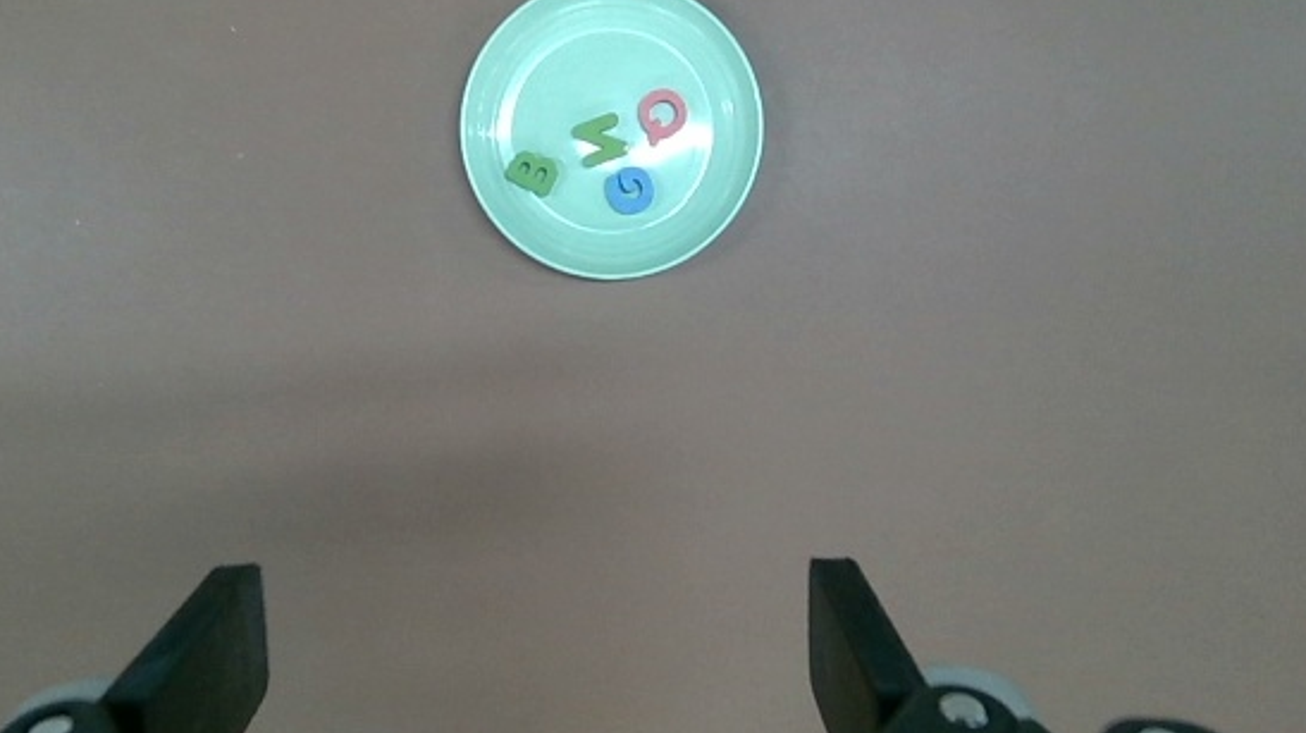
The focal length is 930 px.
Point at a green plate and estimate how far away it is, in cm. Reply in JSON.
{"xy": [610, 115], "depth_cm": 62.3}
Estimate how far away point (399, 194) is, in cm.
63.2
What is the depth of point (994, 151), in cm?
62.3
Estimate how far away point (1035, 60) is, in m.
0.622
